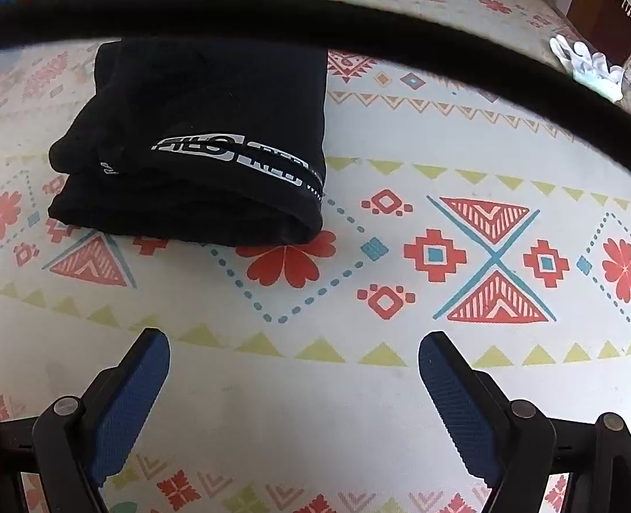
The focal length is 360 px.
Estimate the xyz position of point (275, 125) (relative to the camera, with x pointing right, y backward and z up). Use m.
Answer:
(-0.019, -0.160, 0.062)

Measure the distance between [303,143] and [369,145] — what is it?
0.083 metres

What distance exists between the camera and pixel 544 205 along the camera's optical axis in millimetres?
212

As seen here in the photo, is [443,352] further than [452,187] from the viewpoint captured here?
No

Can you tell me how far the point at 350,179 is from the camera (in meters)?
0.220

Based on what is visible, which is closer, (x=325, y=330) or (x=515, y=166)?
(x=325, y=330)

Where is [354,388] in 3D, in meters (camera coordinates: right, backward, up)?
(0.019, -0.164, -0.064)

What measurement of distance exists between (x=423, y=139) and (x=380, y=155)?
0.126 ft

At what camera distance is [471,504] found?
0.437 feet

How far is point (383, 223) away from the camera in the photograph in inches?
8.07

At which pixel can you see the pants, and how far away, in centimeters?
(207,144), 14.7 centimeters

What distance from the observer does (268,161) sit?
15.1 cm

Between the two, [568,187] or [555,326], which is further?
[568,187]

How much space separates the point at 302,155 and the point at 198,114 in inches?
2.25

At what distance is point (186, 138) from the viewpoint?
15.1cm

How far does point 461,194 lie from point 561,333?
0.361 ft

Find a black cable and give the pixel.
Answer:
[299, 17]

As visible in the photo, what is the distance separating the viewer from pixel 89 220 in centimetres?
19.6

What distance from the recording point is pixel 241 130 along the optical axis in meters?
0.153
